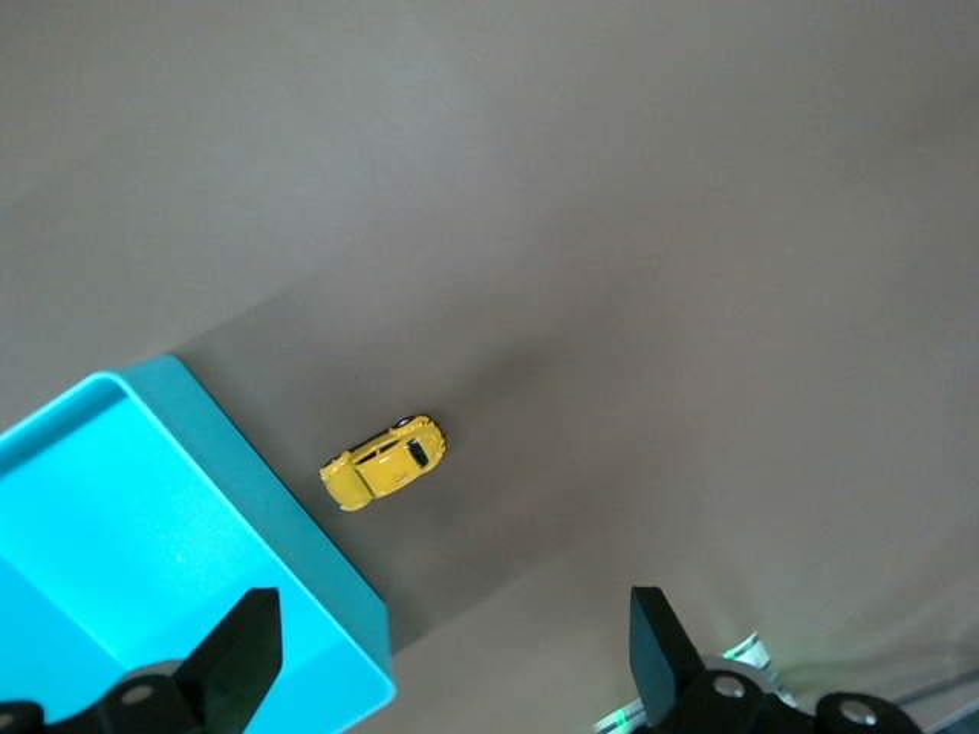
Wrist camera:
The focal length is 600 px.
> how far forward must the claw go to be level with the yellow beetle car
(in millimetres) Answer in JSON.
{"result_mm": 315}
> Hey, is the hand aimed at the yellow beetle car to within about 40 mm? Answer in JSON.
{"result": false}
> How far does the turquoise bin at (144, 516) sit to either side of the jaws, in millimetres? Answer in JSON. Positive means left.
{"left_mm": 286}
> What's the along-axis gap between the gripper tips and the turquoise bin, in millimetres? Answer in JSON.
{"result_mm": 326}
